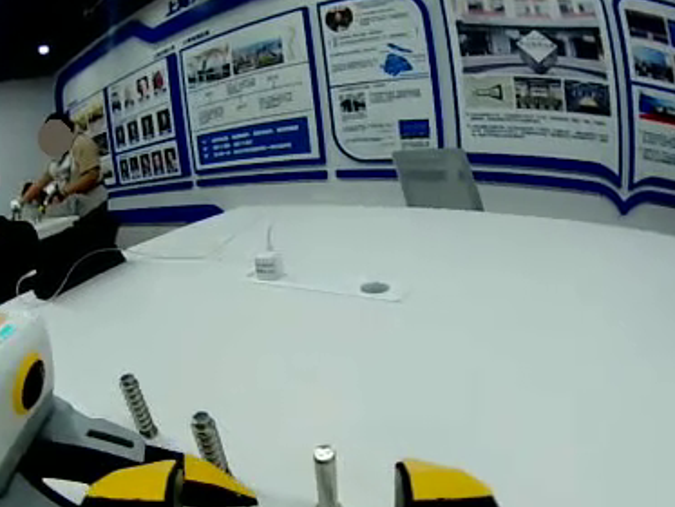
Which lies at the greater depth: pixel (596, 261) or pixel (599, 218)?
pixel (599, 218)
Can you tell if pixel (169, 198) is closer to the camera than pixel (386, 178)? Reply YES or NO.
NO
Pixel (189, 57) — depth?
2.59 meters
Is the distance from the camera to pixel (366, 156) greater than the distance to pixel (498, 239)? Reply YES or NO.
YES
